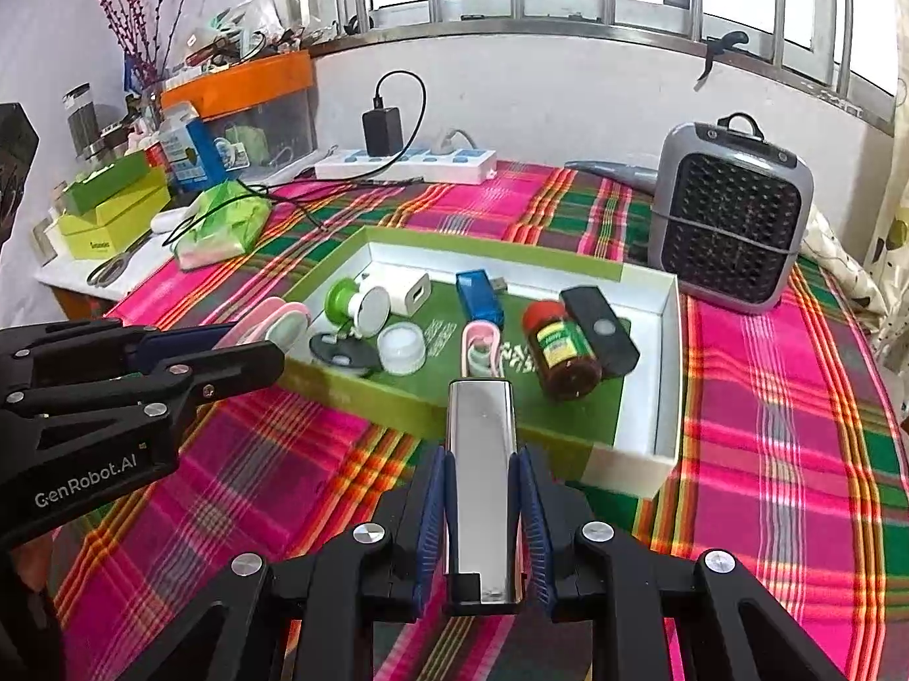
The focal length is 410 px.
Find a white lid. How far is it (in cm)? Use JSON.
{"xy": [401, 344], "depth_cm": 22.6}
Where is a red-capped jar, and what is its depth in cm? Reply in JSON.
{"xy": [569, 368], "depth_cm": 19.8}
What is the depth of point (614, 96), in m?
0.501
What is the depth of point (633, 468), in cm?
15.7
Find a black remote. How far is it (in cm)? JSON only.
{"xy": [587, 306], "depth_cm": 23.8}
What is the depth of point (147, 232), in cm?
45.8
